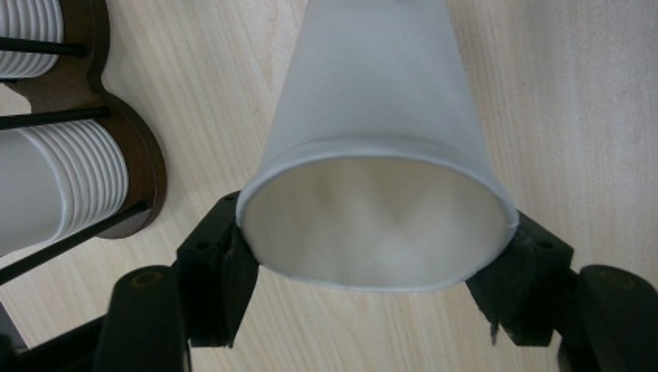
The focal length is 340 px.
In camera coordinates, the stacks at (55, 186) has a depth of 0.177 m.
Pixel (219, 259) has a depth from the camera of 0.062 m.
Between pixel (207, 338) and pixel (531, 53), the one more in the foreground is pixel (207, 338).
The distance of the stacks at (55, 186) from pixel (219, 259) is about 0.170 m.
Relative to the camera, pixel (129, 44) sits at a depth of 0.203 m.
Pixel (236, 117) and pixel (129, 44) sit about 0.080 m from each other.
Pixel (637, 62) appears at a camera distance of 0.145 m.
